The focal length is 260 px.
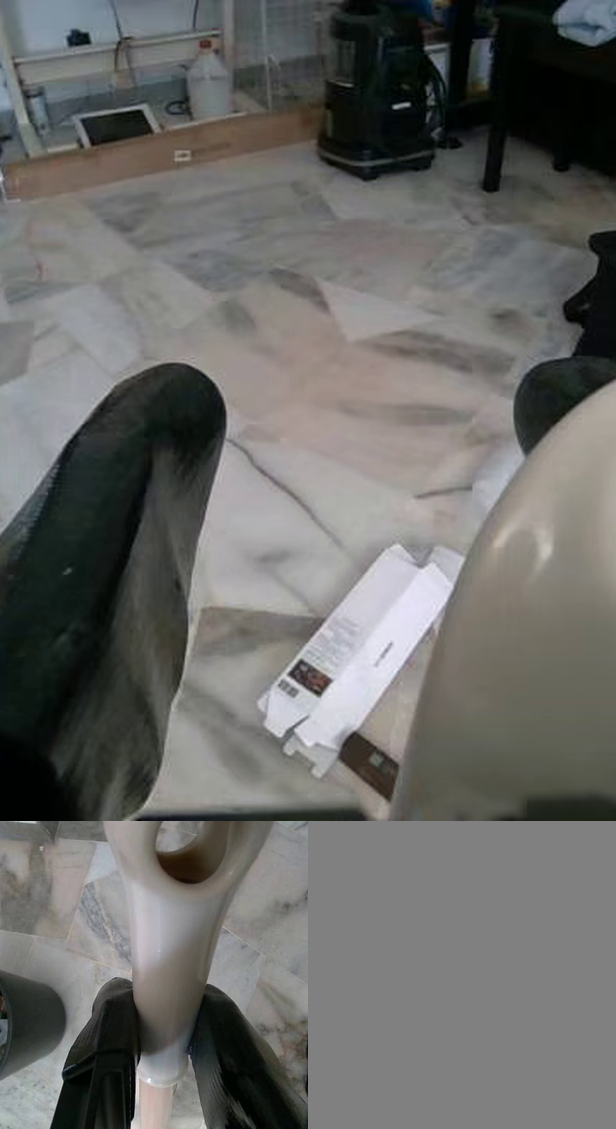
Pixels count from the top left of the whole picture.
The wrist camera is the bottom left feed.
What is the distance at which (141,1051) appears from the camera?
0.083 m

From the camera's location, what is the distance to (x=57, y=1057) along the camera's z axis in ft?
2.390

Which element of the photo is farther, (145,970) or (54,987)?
(54,987)

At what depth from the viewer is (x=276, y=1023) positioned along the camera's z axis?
66.9cm

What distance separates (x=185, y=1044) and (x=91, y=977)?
2.227 ft

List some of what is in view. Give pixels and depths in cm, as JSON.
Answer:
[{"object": "beige handle", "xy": [176, 950], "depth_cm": 6.2}]

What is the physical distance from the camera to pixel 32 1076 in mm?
733

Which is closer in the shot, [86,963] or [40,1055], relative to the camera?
[40,1055]

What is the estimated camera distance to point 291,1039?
0.661 metres

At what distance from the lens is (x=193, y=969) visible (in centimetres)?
6.8

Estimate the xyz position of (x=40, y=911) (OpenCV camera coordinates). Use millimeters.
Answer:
(-356, -199, 796)

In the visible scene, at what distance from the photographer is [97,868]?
78.0cm

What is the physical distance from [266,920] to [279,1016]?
0.829 ft

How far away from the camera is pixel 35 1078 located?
0.732 m

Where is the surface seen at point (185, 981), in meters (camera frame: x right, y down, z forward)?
(0.008, 0.002, 0.069)

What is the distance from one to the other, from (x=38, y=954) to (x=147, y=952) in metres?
0.792

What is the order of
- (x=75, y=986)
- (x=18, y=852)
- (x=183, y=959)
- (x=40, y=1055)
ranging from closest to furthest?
1. (x=183, y=959)
2. (x=40, y=1055)
3. (x=75, y=986)
4. (x=18, y=852)

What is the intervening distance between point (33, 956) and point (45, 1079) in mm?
361
